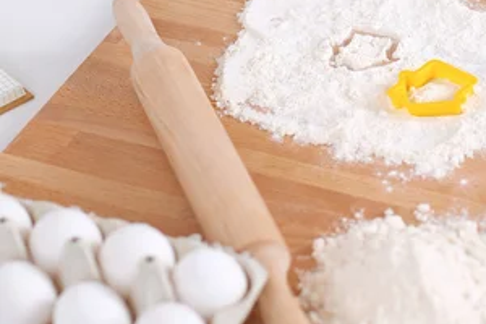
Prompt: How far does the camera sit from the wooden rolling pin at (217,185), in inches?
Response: 50.6 inches

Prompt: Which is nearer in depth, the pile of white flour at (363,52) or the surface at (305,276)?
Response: The surface at (305,276)

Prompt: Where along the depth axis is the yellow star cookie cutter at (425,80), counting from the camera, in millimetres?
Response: 1450 millimetres

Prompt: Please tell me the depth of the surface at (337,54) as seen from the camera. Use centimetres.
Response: 149.9 centimetres

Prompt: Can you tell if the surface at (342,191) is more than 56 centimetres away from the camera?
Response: Yes

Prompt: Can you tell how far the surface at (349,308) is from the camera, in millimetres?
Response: 1232 millimetres

